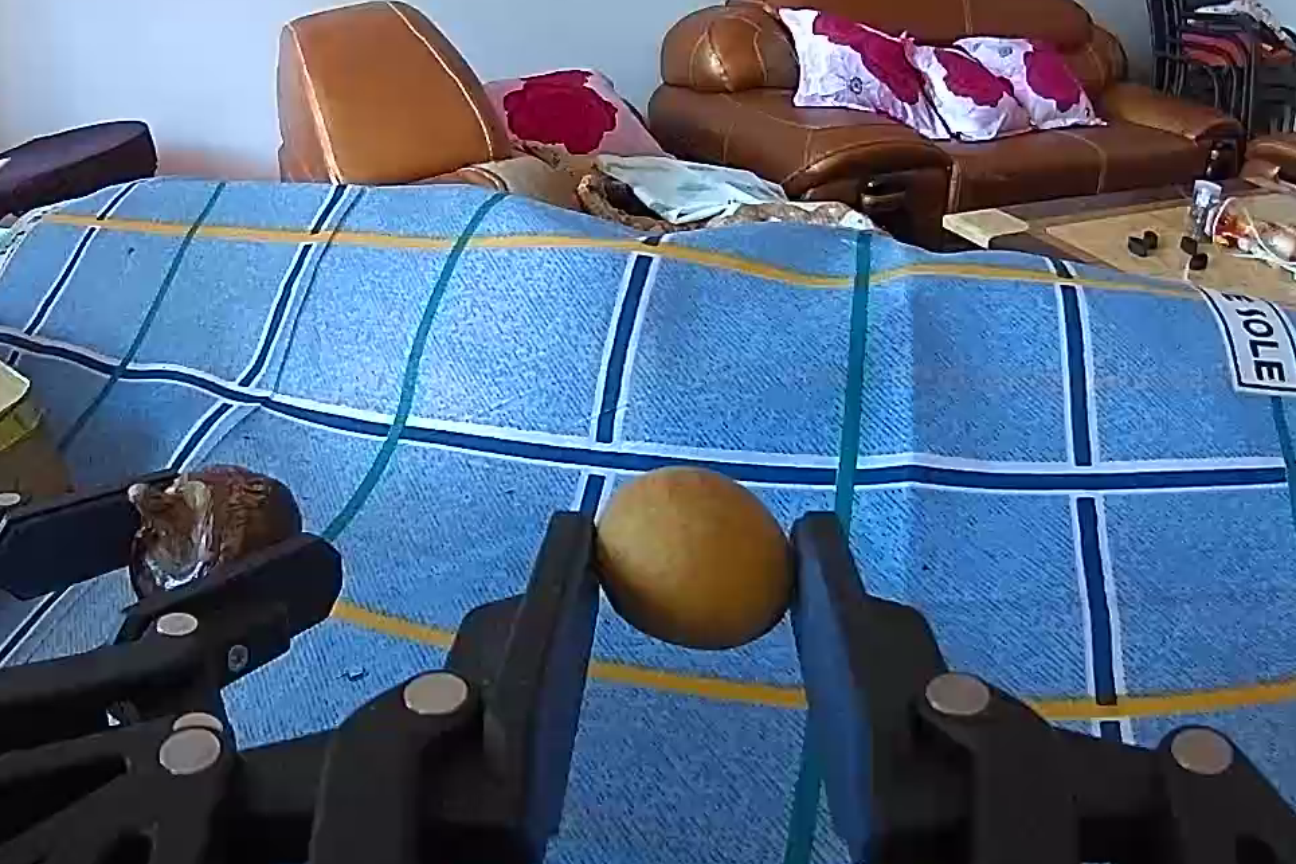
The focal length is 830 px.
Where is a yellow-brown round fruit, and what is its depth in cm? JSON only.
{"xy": [693, 575], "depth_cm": 10.6}
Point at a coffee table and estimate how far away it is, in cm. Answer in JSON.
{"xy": [1089, 238], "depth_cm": 142.3}
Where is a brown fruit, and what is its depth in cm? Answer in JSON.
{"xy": [214, 515], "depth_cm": 13.8}
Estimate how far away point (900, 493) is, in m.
0.242
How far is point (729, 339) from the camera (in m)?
0.277
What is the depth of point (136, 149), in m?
1.653
